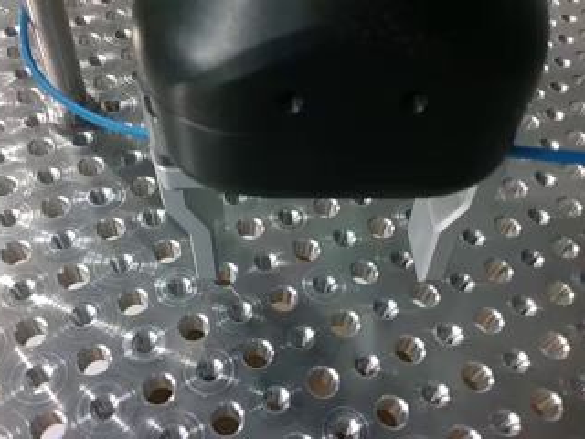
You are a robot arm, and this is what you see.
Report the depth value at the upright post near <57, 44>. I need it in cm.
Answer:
Around 17.9 cm
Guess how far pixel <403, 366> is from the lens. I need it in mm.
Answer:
Around 159 mm
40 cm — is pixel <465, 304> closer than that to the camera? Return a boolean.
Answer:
True
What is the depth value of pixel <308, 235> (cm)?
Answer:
Around 18.5 cm
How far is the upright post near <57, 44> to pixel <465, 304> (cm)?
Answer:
Around 15.3 cm
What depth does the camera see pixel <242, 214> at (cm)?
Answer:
Around 18.7 cm
